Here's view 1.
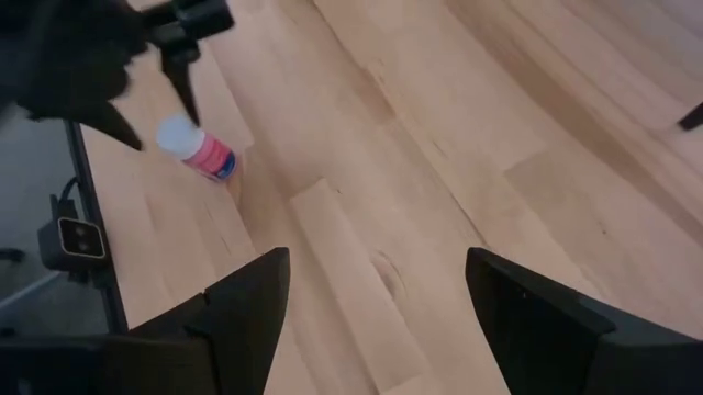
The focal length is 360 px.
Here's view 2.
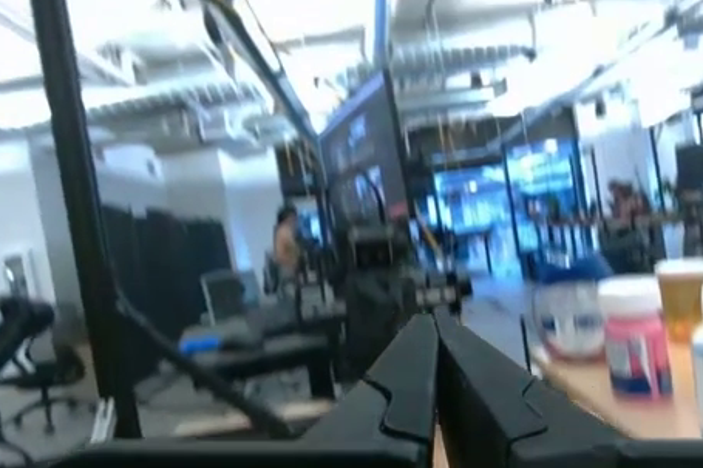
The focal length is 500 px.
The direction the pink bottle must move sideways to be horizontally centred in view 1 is right.
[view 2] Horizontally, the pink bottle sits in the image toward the right.
